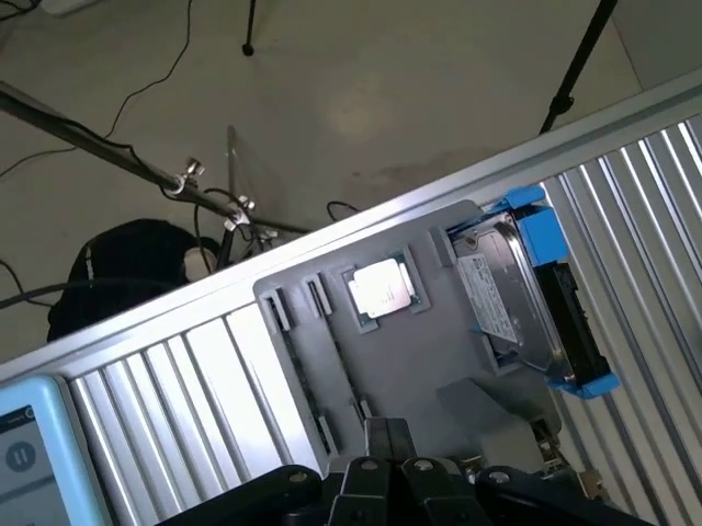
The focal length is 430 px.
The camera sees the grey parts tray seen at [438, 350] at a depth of 37 centimetres.
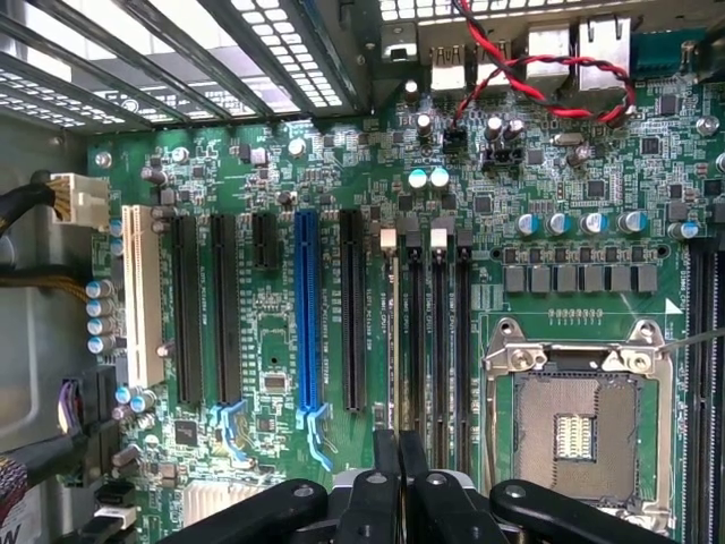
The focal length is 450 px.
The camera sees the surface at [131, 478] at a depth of 23 centimetres.
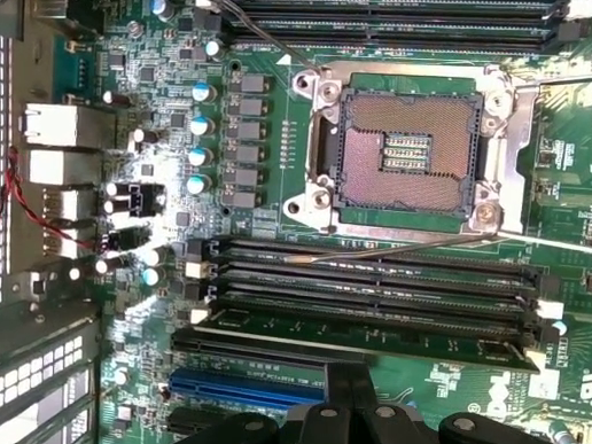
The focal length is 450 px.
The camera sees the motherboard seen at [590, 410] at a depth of 19 centimetres.
